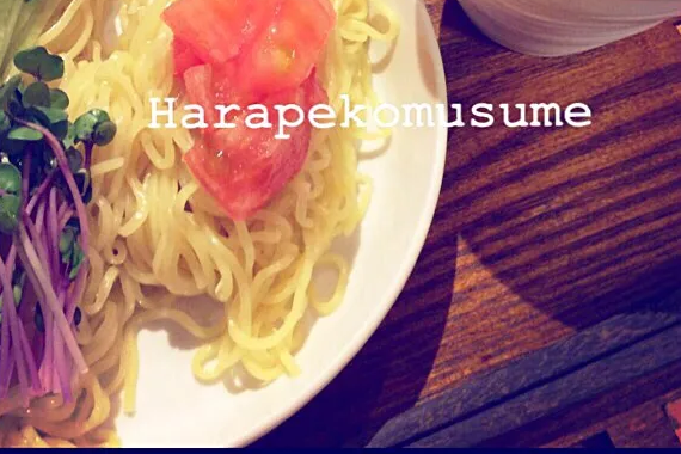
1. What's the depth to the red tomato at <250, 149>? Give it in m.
It's 0.306 meters away.
